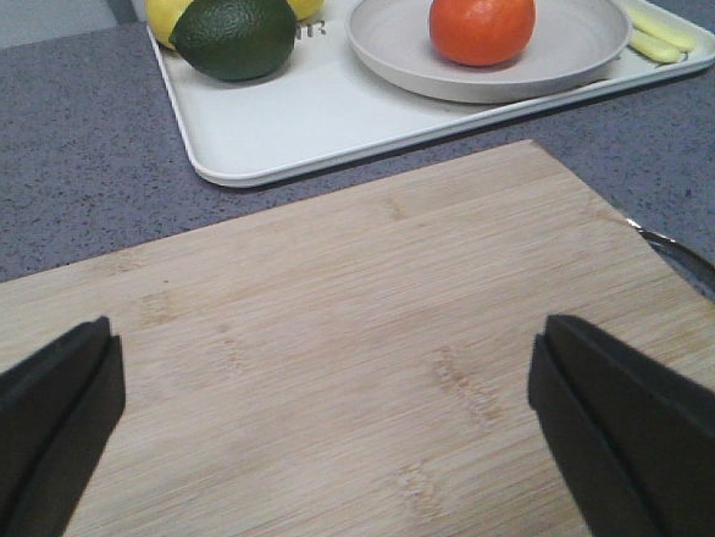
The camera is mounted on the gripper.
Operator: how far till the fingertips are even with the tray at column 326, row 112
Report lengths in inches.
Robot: In the gripper's forward direction, the gap from the tips to the tray at column 326, row 112 measures 11.8 in.
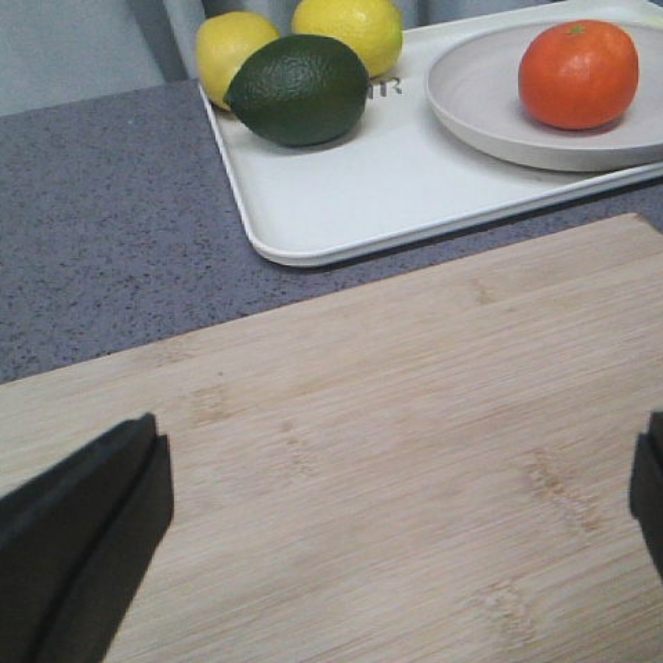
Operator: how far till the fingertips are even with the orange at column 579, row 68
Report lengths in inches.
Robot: In the gripper's forward direction, the gap from the tips to the orange at column 579, row 68 measures 12.3 in.
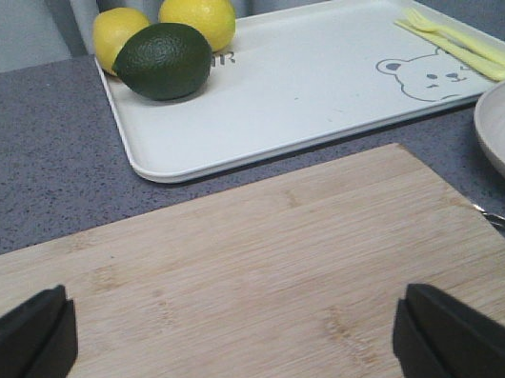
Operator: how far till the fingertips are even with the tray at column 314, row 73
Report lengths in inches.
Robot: In the gripper's forward direction, the gap from the tips to the tray at column 314, row 73 measures 14.8 in.
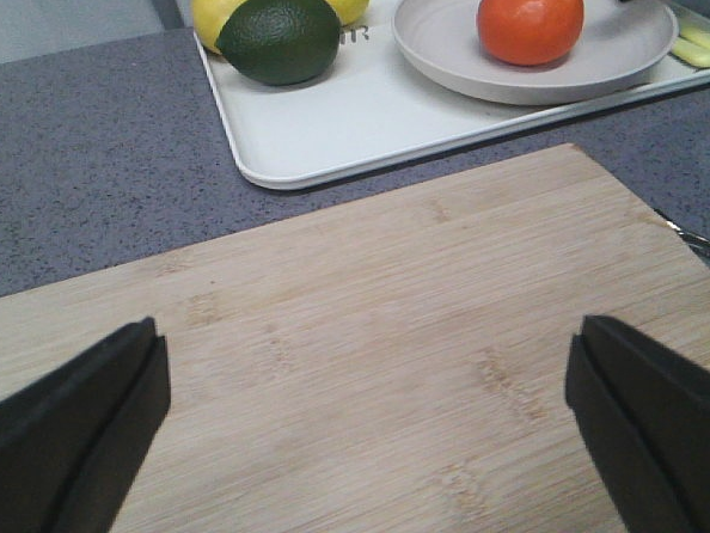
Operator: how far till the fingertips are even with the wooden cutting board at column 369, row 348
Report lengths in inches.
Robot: In the gripper's forward direction, the gap from the tips to the wooden cutting board at column 369, row 348 measures 4.3 in.
